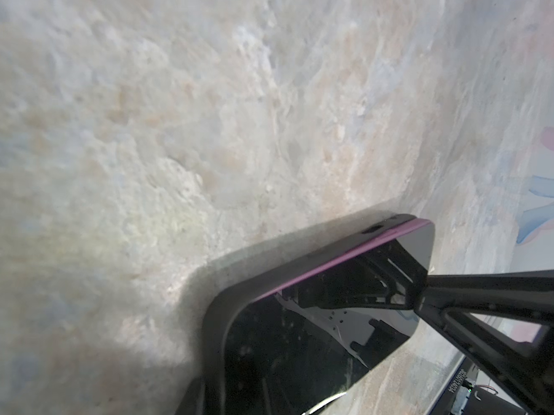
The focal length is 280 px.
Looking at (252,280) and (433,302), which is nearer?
(252,280)

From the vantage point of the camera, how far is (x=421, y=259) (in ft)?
0.548

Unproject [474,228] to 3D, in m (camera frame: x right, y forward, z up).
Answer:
(0.193, 0.317, -0.021)

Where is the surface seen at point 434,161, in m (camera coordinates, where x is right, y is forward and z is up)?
(0.100, 0.206, 0.027)

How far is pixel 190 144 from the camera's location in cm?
7.5

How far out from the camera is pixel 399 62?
0.150 meters

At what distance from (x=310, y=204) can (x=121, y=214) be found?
74 mm

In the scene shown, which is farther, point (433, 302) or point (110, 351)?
point (433, 302)

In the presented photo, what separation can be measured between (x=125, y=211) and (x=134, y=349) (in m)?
0.037

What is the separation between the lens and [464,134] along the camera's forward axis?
0.239 metres

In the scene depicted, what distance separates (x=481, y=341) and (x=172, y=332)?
0.163 meters

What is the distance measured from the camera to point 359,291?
130mm

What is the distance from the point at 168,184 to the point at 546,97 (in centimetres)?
53.8

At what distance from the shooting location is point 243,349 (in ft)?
0.277

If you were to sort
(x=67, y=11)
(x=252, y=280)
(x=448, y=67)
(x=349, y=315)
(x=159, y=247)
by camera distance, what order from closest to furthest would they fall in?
(x=67, y=11) < (x=159, y=247) < (x=252, y=280) < (x=349, y=315) < (x=448, y=67)

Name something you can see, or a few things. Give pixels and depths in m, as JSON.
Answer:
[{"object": "black phone case", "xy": [213, 320], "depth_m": 0.083}]

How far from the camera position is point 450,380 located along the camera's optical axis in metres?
0.388

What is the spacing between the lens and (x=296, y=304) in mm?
100
